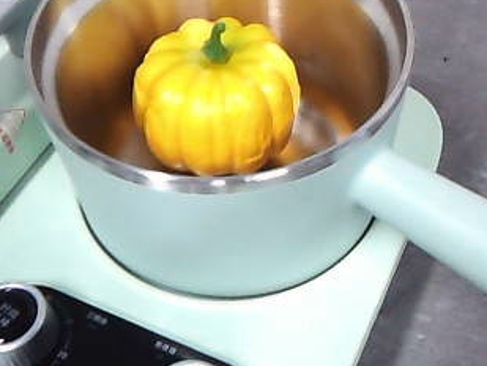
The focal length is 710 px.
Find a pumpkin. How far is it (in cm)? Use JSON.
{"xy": [216, 98], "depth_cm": 32.0}
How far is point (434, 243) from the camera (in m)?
0.27
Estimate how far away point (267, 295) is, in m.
0.32
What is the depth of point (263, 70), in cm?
32.8
